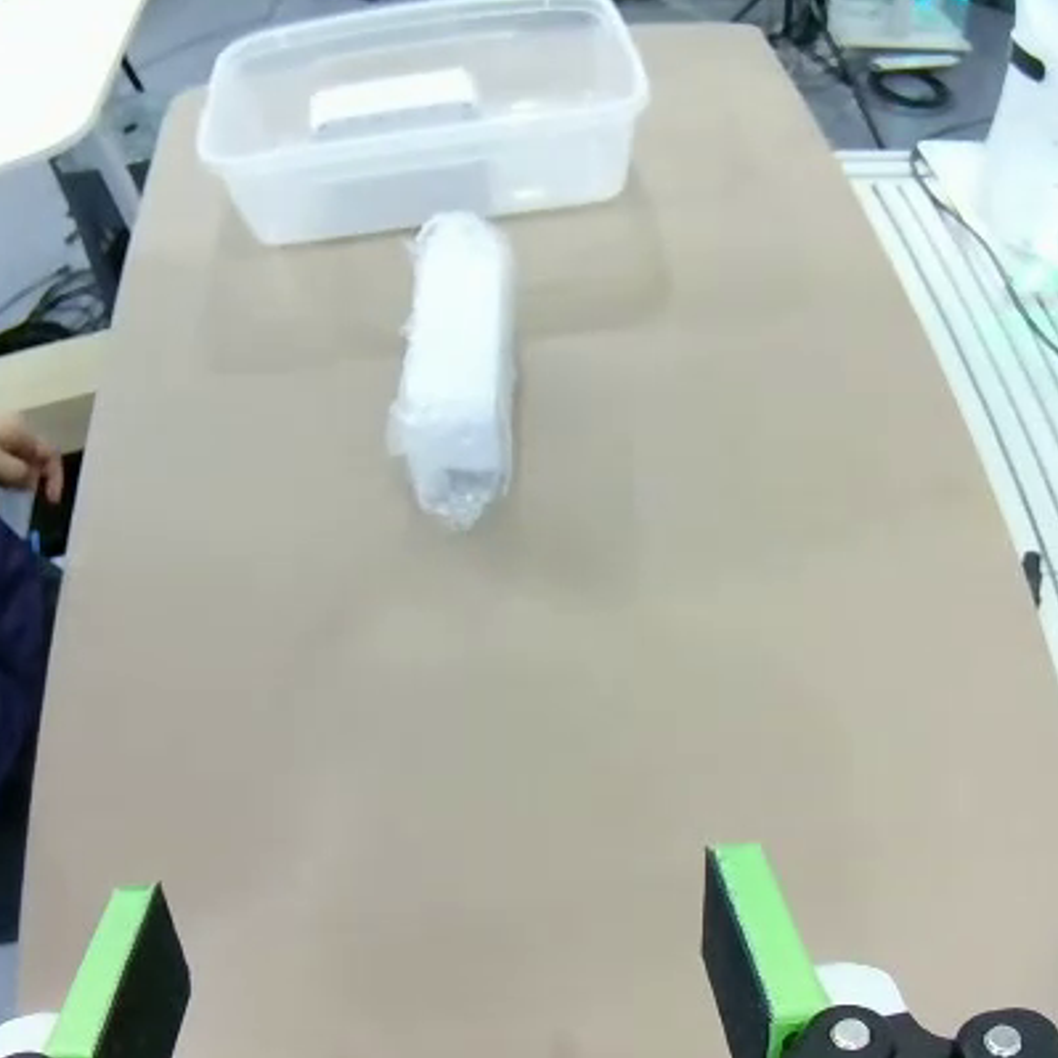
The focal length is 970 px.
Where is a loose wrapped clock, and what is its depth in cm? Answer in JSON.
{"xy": [454, 364], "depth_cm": 52.9}
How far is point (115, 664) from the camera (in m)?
0.56
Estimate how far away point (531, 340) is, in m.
0.63
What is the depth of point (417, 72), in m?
0.73
